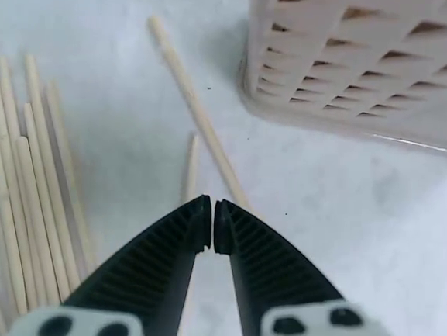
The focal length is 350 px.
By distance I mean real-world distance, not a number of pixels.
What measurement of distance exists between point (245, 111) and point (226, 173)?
0.122 ft

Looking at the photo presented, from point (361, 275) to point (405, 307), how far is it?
2.7cm

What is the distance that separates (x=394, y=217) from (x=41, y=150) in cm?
19.7

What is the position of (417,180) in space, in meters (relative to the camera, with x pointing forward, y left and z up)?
(0.189, -0.107, -0.007)

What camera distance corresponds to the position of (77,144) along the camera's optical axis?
7.82 inches

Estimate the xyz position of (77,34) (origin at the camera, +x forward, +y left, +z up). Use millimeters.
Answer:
(207, 86, 78)

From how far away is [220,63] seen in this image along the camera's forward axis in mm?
202

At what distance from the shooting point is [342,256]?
18.6 cm

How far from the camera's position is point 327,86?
139 millimetres

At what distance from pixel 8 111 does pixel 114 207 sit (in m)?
0.083

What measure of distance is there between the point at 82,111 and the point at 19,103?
0.037 m

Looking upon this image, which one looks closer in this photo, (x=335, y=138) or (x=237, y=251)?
(x=237, y=251)

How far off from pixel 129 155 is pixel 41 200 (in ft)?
0.174

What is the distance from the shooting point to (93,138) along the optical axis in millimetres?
199

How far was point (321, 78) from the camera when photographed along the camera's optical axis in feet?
0.433

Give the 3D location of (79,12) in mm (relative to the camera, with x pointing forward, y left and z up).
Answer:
(209, 85, 92)

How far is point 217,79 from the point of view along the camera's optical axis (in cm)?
20.1

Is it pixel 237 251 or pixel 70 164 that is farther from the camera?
pixel 70 164

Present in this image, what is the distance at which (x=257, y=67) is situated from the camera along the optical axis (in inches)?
5.50

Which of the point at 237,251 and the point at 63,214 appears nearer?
the point at 237,251

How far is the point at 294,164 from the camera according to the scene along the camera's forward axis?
19.3cm
